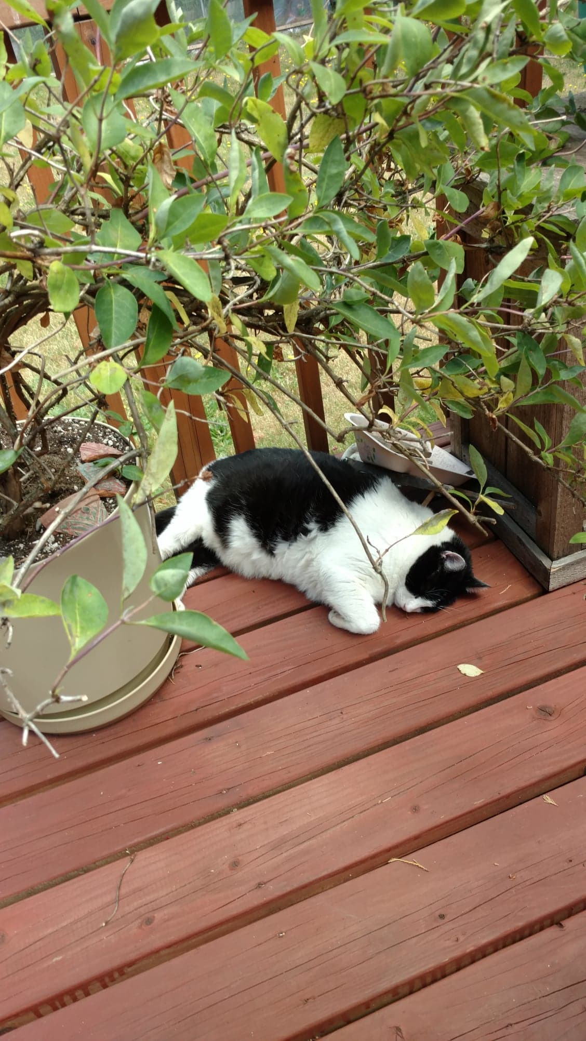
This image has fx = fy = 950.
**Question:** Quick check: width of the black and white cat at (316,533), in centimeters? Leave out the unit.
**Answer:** 19.3

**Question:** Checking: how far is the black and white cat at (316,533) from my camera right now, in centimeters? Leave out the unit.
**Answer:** 130.8

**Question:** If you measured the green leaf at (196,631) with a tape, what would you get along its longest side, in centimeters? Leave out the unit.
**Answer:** 7.4

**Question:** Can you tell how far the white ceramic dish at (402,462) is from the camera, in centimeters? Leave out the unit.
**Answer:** 136.7

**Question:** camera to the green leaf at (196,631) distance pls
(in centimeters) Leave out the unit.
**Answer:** 60.8

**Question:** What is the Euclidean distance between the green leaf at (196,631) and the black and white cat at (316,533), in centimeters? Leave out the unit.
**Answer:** 70.8

